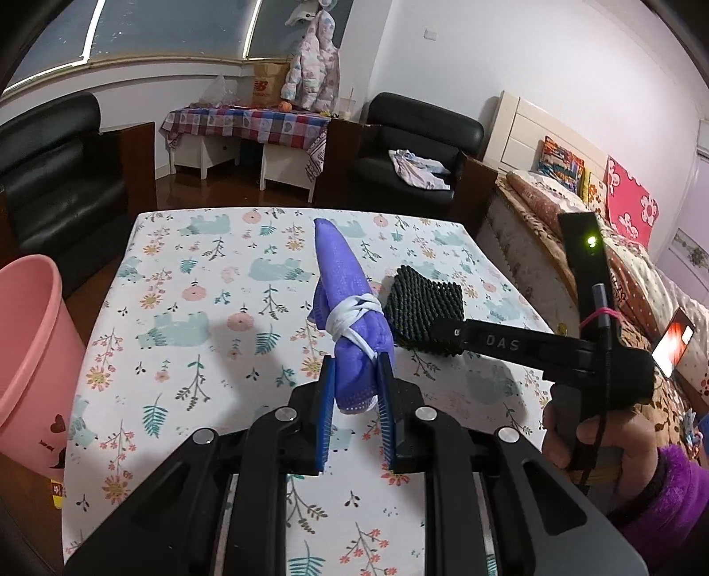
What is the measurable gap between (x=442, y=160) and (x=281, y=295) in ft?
5.49

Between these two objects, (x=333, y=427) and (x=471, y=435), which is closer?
(x=471, y=435)

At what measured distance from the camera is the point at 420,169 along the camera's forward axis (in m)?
1.33

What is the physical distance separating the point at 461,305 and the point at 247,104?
6.716 ft

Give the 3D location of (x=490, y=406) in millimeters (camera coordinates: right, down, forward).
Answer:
(114, 97, 197)

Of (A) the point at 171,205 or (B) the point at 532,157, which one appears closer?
(A) the point at 171,205

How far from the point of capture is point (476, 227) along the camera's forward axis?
4.370 feet

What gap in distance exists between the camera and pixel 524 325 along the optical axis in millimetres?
299

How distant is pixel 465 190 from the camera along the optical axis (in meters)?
1.24

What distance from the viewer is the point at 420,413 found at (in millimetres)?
78

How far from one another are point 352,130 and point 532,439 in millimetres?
1429

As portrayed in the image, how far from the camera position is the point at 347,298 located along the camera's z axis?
0.436 ft

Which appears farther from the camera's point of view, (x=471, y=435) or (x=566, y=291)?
(x=566, y=291)

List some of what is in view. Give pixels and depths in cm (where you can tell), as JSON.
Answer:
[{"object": "white band", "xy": [350, 310]}, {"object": "bed", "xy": [621, 266]}, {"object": "checked side table", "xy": [248, 129], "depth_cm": 135.1}, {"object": "pink bin", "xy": [31, 363]}, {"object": "floral table", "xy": [191, 319], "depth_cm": 19.9}]

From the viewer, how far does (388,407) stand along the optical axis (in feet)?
0.28

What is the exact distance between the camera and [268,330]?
214mm

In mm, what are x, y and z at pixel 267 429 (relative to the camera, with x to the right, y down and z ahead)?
(-26, 41, 70)

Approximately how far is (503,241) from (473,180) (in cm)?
40.7
